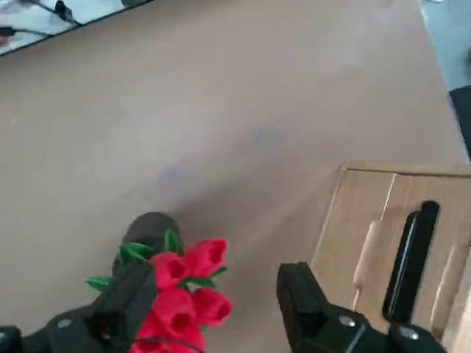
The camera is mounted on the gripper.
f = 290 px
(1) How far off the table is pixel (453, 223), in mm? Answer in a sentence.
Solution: Its height is 284 mm.
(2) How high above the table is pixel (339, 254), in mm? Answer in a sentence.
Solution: It's 85 mm up.
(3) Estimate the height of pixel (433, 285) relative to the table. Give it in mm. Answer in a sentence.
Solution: Its height is 283 mm.
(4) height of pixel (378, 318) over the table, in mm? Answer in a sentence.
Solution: It's 218 mm up.
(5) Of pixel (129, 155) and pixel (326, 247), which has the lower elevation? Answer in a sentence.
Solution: Pixel (129, 155) is lower.
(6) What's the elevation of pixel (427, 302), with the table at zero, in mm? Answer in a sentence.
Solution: Its height is 283 mm.
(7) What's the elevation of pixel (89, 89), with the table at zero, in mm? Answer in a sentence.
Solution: Its height is 0 mm.
